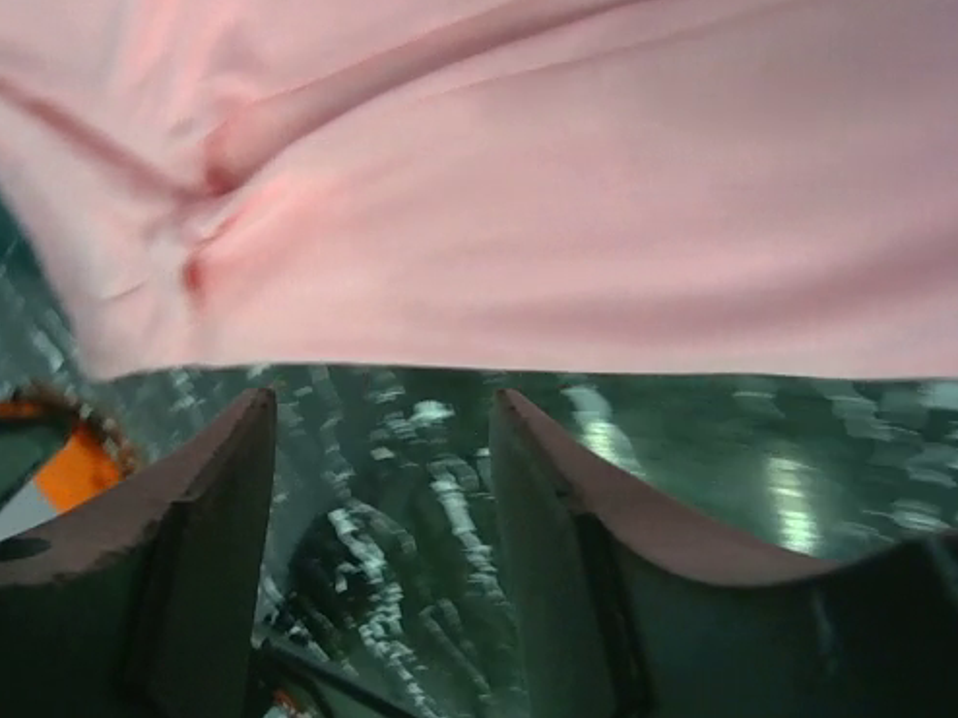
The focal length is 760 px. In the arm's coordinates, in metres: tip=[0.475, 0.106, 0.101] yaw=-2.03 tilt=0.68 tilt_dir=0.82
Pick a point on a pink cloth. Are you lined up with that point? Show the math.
Pink cloth: pixel (543, 99)
Going straight down, the gripper lands at: (590, 204)
Offset right in the image ≈ -0.017 m
Offset up in the image ≈ 0.026 m
Image right, in the arm's axes = (cos(yaw), sin(yaw)) = (cos(-2.03), sin(-2.03)) = (-0.443, -0.896)
Image up, in the arm's axes = (-sin(yaw), cos(yaw)) = (0.896, -0.443)
Move = offset right × image right + offset up × image up = -0.017 × (-0.443, -0.896) + 0.026 × (0.896, -0.443) = (0.031, 0.004) m
Target = tip + move = (0.475, 0.106) + (0.031, 0.004) = (0.506, 0.110) m
Length of the move = √(0.031² + 0.004²) = 0.031 m
Lined up (within 0.02 m)? 0.031 ≥ 0.02, so no
